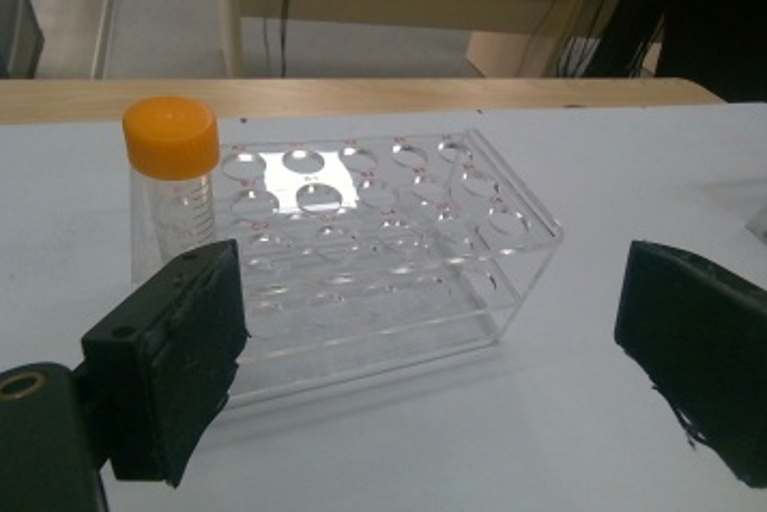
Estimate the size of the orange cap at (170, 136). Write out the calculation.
Physical span ~ 2.0 cm
Opposite edges: (170, 97), (170, 179)
Apparent span = 179 - 97 = 82 px
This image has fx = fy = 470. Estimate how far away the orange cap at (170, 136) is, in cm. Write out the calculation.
Depth = focal length * physical span / apparent span = 470 * 2.0 / 82 = 11.5 cm
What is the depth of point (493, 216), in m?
0.189
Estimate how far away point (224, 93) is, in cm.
39.3
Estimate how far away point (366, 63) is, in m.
2.051
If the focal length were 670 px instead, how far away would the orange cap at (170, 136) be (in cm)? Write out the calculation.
Depth = focal length * physical span / apparent span = 670 * 2.0 / 82 = 16.3 cm
